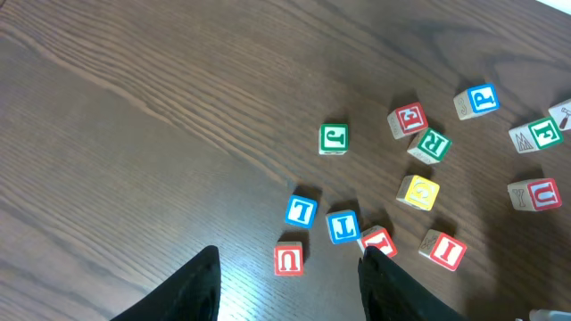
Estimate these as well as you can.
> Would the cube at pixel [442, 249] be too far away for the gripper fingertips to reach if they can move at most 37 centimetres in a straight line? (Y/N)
N
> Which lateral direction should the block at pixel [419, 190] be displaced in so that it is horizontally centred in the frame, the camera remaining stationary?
left
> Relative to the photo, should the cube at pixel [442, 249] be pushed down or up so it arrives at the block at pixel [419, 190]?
up
